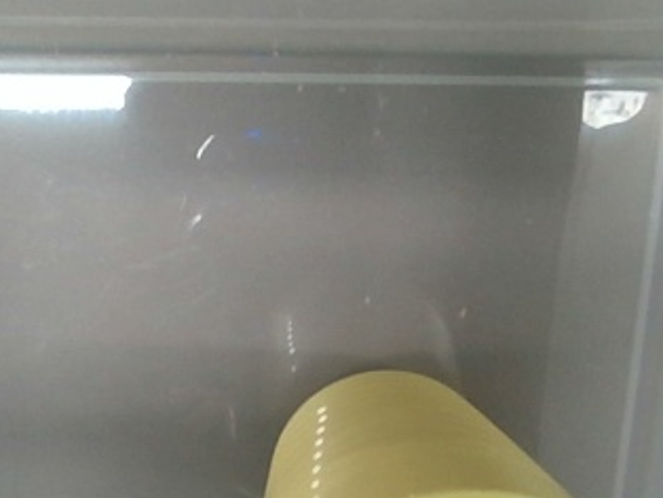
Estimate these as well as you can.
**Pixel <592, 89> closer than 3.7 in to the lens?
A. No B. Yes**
A

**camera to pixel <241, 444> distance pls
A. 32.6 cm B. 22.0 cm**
B

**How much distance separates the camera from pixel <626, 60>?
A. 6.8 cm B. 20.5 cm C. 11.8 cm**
B

